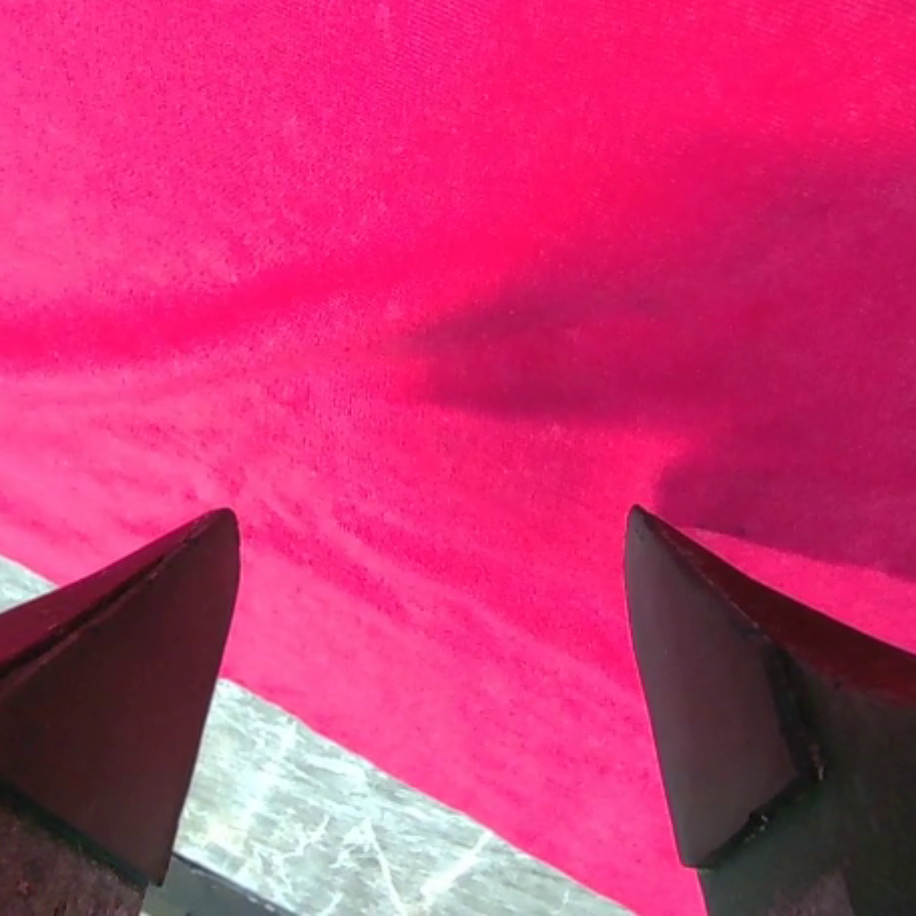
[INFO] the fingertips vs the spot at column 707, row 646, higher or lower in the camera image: higher
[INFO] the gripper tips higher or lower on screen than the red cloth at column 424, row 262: lower
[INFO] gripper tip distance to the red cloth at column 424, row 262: 4.9 cm
